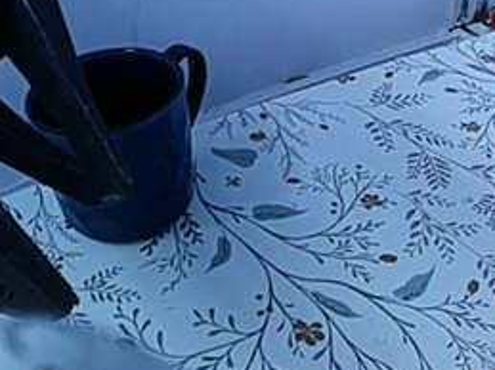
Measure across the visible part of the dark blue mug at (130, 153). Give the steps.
Real span ≈ 11.5 cm
Edge pixels: (118, 243), (144, 50)
Span in the image = √((144 − 118)² + (243 − 50)²) = 195 px
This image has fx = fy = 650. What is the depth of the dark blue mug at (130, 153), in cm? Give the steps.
Distance = focal length × real span / span in the image = 650 × 11.5 / 195 = 38.3 cm
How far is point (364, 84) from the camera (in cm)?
47.0
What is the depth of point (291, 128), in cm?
44.1
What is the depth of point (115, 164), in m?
0.19
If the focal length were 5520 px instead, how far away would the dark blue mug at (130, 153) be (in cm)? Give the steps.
Distance = focal length × real span / span in the image = 5520 × 11.5 / 195 = 325.5 cm
